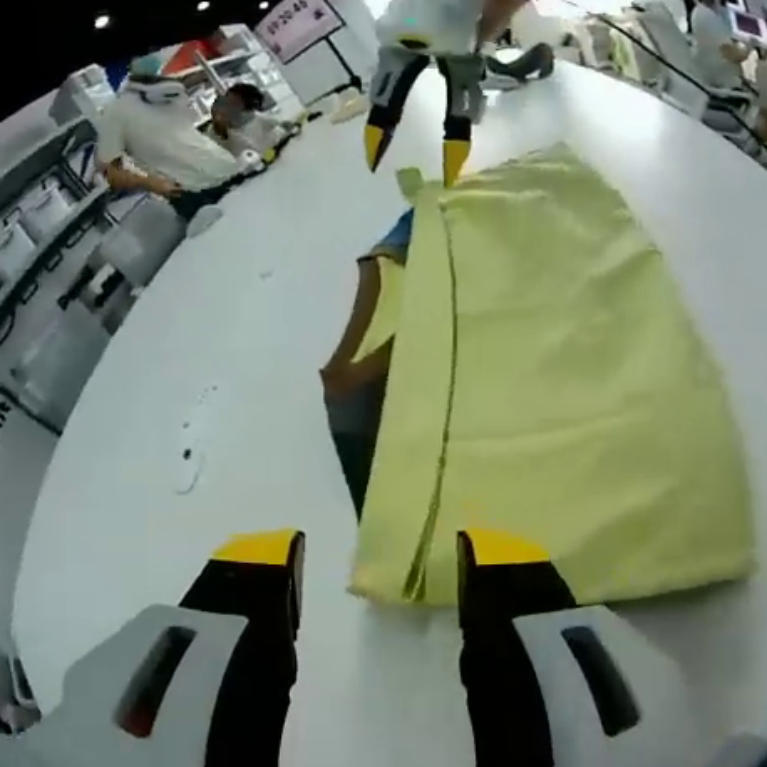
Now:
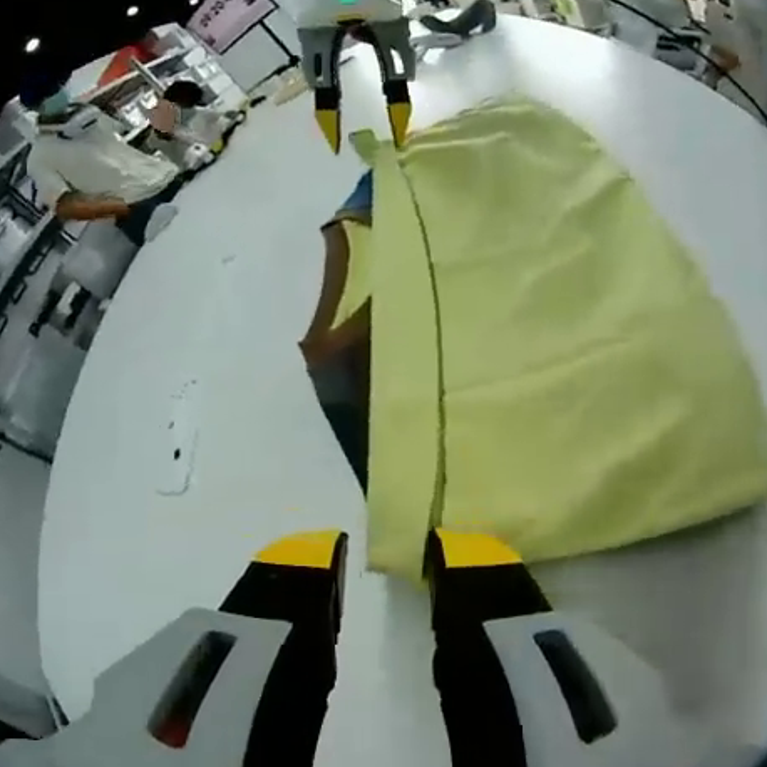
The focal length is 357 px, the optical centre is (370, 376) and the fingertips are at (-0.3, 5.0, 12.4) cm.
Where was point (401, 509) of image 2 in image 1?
[393, 536]
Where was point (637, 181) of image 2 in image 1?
[664, 254]
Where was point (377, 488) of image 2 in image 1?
[373, 513]
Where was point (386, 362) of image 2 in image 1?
[398, 402]
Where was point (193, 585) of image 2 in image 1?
[181, 579]
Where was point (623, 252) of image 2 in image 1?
[637, 327]
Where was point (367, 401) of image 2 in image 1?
[375, 436]
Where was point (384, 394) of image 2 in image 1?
[392, 431]
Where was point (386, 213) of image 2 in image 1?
[420, 255]
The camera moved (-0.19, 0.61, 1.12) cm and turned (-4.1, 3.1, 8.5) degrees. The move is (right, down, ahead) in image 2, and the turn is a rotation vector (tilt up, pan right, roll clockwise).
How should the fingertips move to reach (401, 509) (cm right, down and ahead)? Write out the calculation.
Same point in image 1: (393, 536)
Lens distortion: too large to triangulate
Estimated depth ≈ 12.8 cm
Right of the camera ≈ 1.2 cm
Down from the camera ≈ 5.0 cm
From the fingertips = (right, down, depth) − fingertips = (1.2, 5.0, 12.8) − (-0.3, 5.0, 12.4) = (1.5, 0.0, 0.4) cm
Between the fingers? yes
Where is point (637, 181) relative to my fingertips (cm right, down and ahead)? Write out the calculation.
Same point in image 1: (664, 254)
Lens distortion: too large to triangulate
Estimated depth ≈ 14.9 cm
Right of the camera ≈ 16.6 cm
Down from the camera ≈ -12.1 cm
From the fingertips = (right, down, depth) − fingertips = (16.6, -12.1, 14.9) − (-0.3, 5.0, 12.4) = (16.9, -17.1, 2.5) cm
Between the fingers? no
